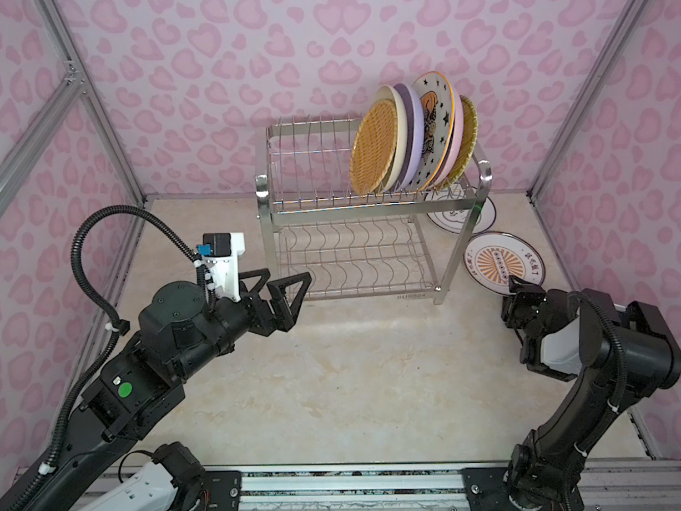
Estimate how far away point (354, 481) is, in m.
0.768
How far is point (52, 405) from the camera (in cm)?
88.1
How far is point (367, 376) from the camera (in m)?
0.892
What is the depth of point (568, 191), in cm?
112.7
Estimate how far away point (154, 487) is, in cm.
60.6
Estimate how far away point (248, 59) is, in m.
0.955
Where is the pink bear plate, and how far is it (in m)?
(457, 144), 0.680 m
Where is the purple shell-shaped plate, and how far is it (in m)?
(415, 122), 0.676 m
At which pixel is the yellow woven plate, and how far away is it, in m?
(471, 139), 0.700 m
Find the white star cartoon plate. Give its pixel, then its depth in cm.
(435, 90), 74.2 cm
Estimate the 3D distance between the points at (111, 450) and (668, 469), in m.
0.975
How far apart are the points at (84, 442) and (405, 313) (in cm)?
71.7
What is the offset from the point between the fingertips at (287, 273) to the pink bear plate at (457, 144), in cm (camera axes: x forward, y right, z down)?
5.2, 27.4, -20.6
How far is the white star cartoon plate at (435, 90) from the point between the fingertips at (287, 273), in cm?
42.1
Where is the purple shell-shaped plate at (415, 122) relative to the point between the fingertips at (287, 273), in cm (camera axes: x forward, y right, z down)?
4.8, 20.5, -24.1
